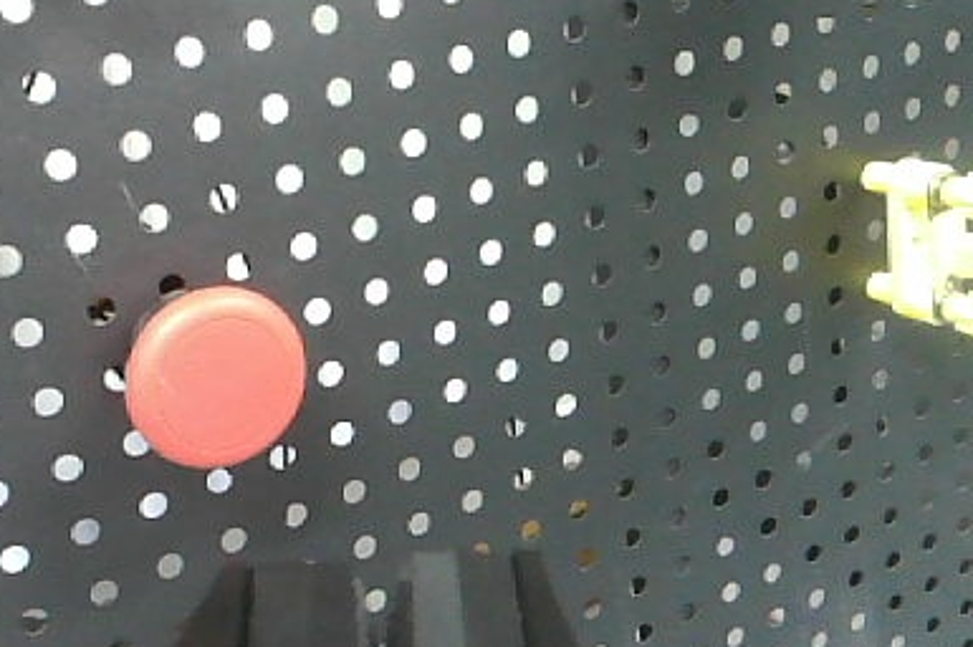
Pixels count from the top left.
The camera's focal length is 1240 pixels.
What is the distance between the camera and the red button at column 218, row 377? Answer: roughly 25.6 cm
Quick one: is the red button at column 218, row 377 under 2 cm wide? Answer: nope
